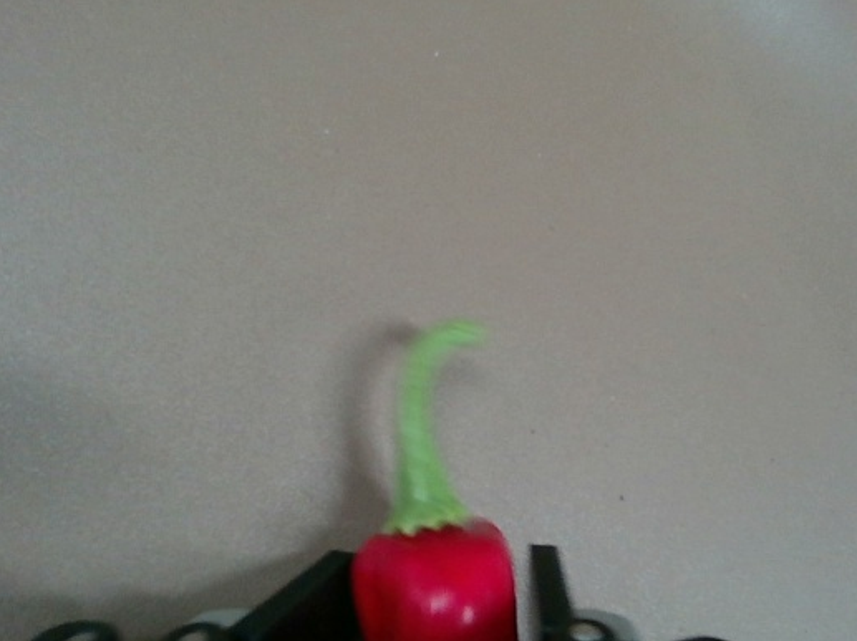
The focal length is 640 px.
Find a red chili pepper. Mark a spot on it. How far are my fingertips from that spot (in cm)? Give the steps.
Where the fingertips would meet: pixel (438, 604), depth ≈ 16.4 cm
Red chili pepper: pixel (436, 633), depth ≈ 11.7 cm
Ahead = object depth - fingertip depth = 11.7 - 16.4 = -4.7 cm
Right of the fingertips ≈ 0.3 cm
Down from the fingertips ≈ -1.3 cm
Total distance = √(ahead² + right² + down²) = √((-4.7)² + 0.3² + (-1.3)²) = 4.9 cm
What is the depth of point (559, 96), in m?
0.204
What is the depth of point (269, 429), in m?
0.148
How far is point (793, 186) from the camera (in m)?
0.246
